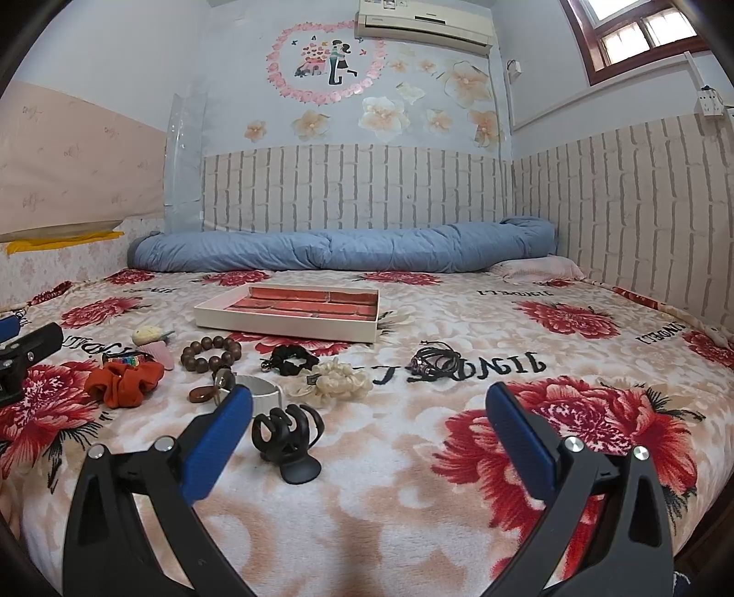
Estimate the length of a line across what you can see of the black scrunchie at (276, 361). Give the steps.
Actual span ~ 6.9 cm
Edges: (264, 360), (319, 360)
Span in pixels = 319 - 264 = 55 px
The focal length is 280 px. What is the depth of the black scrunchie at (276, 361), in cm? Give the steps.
Distance from the camera = focal length * actual span / span in pixels = 280 * 6.9 / 55 = 35.1 cm
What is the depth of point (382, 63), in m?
1.228
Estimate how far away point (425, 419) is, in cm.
24.0
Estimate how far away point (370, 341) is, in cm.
43.7
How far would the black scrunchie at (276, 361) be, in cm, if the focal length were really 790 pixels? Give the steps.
Distance from the camera = focal length * actual span / span in pixels = 790 * 6.9 / 55 = 99.1 cm
